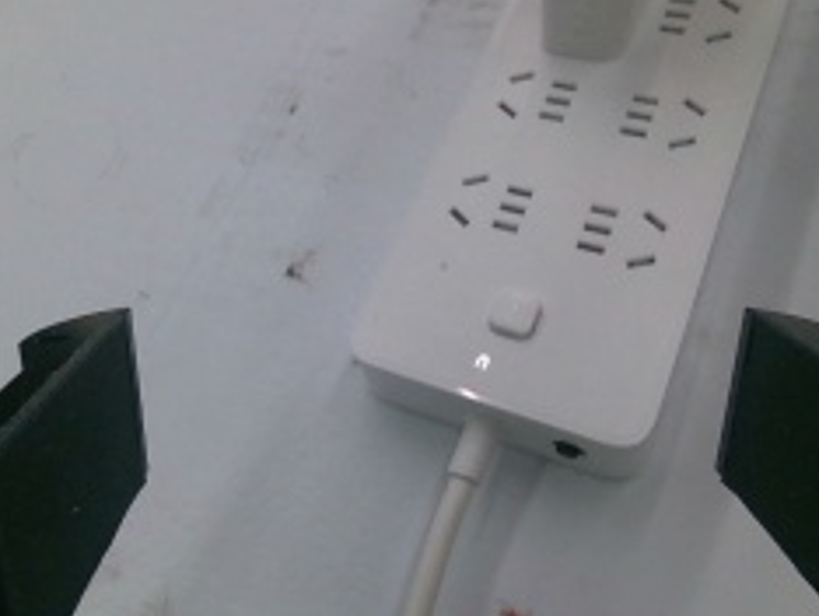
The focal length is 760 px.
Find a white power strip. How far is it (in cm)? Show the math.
Position in the image: (537, 288)
Opposite edges: (461, 119), (723, 206)
Apparent span = √((723 - 461)² + (206 - 119)²) = 276 px
Actual span ≈ 8.2 cm
Depth = focal length × actual span / apparent span = 760 × 8.2 / 276 = 22.6 cm
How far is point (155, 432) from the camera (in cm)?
25.4
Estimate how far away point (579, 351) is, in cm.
20.1
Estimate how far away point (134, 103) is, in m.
0.323
